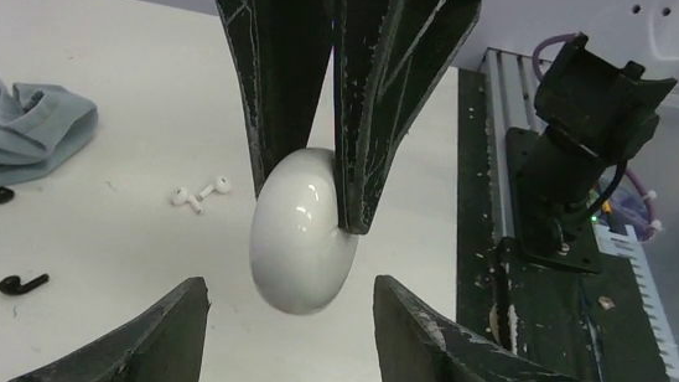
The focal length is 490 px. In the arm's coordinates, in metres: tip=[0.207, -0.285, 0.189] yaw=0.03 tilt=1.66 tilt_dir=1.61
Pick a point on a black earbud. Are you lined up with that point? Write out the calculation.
Black earbud: at (11, 285)
Spot straight below the gripper: (288, 286)
Error right in the picture ≈ -0.187 m
Error up in the picture ≈ 0.115 m
Picture right, in the arm's axes = (cos(yaw), sin(yaw)) = (cos(0.03), sin(0.03)) = (1.000, 0.030)
Picture up, in the arm's axes = (-sin(yaw), cos(yaw)) = (-0.030, 1.000)
Move = error right * picture right + error up * picture up = -0.187 * (1.000, 0.030) + 0.115 * (-0.030, 1.000) = (-0.190, 0.109) m
Target = tip + move = (0.207, -0.285) + (-0.190, 0.109) = (0.017, -0.176) m
Distance to move = sqrt((-0.190)^2 + 0.109^2) = 0.219 m
Lined up (within 0.02 m)? 0.219 >= 0.02, so no
